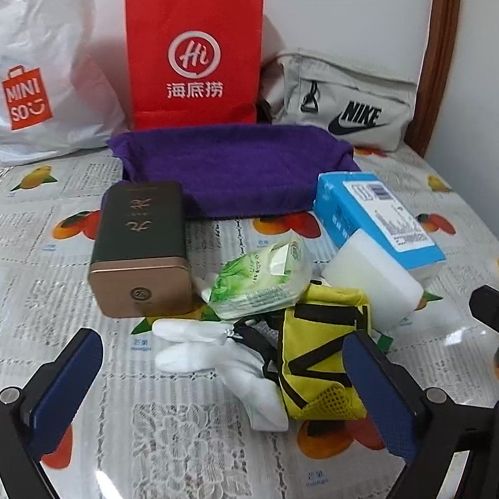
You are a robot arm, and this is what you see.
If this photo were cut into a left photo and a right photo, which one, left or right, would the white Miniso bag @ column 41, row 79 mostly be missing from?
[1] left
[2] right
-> 2
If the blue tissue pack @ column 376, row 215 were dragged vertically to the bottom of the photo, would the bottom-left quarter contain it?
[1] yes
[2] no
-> 2
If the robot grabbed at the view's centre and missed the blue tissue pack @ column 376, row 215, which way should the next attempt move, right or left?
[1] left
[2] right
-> 2
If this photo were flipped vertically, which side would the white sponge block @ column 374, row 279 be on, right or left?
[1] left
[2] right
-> 2
